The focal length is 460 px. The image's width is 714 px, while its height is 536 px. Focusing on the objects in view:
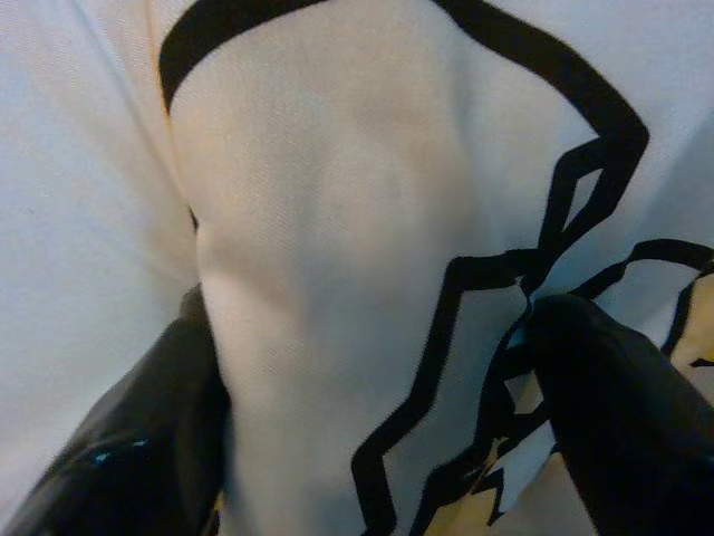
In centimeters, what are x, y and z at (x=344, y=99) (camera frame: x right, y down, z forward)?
(-0.2, -2.2, 6.1)

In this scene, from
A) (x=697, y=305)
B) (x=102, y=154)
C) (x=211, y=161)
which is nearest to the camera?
(x=211, y=161)

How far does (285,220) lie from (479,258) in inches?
1.28

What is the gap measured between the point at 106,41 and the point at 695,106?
3.85 inches

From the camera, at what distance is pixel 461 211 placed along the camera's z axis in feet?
0.231

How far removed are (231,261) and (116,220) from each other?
0.045 meters

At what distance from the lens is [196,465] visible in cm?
6.2

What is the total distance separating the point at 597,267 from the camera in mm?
94

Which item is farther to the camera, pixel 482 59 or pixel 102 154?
pixel 102 154

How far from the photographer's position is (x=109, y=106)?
0.263ft

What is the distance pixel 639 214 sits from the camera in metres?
0.088

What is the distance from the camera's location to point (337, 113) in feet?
0.199

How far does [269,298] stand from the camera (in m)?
0.062

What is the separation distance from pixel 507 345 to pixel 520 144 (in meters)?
0.037

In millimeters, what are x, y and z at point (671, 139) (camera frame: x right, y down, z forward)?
(54, -23, 79)

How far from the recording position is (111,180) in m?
0.088

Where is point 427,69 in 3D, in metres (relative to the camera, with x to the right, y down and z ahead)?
(0.009, -0.027, 0.062)

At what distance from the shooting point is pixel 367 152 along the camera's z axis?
0.063 m

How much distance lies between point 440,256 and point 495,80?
0.027 m

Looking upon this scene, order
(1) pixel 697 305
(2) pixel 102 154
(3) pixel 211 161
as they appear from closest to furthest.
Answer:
(3) pixel 211 161, (2) pixel 102 154, (1) pixel 697 305

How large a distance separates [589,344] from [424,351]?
28 millimetres

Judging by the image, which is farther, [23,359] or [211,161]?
[23,359]

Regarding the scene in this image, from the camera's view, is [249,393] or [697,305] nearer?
[249,393]
